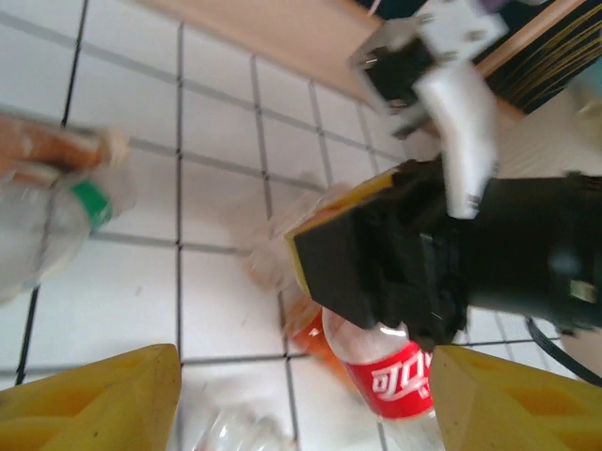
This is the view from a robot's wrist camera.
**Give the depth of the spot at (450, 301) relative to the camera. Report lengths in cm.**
14.5 cm

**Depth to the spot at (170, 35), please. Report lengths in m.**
0.438 m

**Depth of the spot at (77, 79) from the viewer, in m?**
0.342 m

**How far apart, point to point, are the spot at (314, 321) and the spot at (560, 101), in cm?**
36.6 cm

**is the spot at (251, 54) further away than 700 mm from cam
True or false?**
false

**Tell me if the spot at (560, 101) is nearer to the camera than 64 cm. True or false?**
true

